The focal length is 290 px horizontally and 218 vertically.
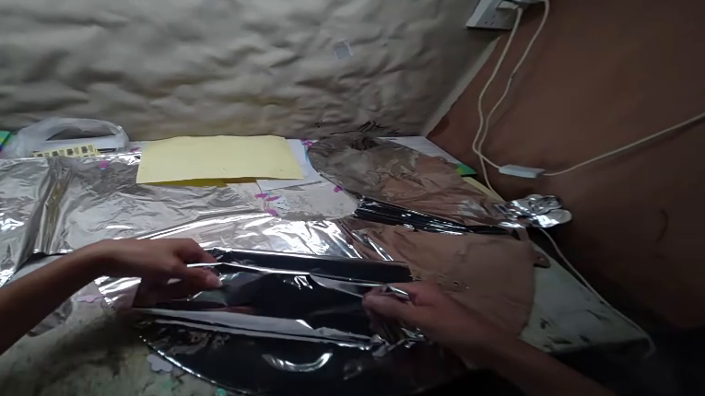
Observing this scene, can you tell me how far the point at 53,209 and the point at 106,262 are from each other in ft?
0.826

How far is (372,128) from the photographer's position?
780 millimetres

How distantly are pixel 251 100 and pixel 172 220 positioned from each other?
1.183 ft

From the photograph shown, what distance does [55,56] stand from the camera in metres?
0.320

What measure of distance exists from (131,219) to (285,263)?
0.257 metres

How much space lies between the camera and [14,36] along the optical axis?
27.4cm

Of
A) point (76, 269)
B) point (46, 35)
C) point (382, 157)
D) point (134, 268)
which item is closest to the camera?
point (76, 269)

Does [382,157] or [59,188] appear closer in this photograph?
[59,188]

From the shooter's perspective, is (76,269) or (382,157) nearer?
(76,269)

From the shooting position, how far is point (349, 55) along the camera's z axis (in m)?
0.557

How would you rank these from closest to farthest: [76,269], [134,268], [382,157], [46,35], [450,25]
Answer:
[76,269] → [134,268] → [46,35] → [450,25] → [382,157]

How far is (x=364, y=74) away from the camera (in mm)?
612

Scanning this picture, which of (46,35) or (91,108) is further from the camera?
(91,108)

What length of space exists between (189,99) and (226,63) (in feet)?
0.394

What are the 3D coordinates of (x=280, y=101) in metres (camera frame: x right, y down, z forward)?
(-0.143, -0.271, 0.582)

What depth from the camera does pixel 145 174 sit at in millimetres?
446

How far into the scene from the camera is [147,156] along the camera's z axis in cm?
47.4

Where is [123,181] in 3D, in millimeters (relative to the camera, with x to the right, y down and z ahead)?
(-406, -33, 429)

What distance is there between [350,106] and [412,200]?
308 millimetres

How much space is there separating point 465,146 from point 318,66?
0.416 meters

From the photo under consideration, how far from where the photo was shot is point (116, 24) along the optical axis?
0.328 meters

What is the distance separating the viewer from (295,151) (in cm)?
62.8

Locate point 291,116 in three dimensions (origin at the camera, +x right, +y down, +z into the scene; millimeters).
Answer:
(-132, -247, 641)
